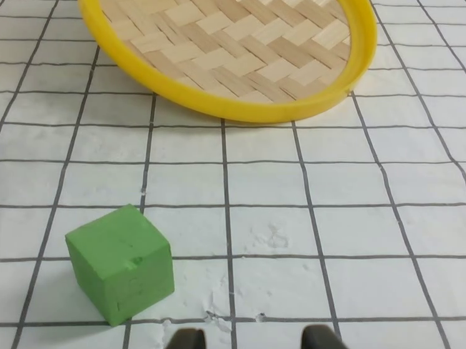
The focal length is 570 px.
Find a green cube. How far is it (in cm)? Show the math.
Location: (122, 263)
Endpoints: (96, 219), (149, 306)
Size in pixels = sqrt((149 - 96)**2 + (306 - 219)**2) = 102 px
True size ~ 4.7 cm
Distance from the camera = focal length * true size / size in pixels = 570 * 4.7 / 102 = 26.3 cm
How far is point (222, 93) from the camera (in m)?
0.387
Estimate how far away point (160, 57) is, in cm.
39.9
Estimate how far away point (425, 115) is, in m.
0.400
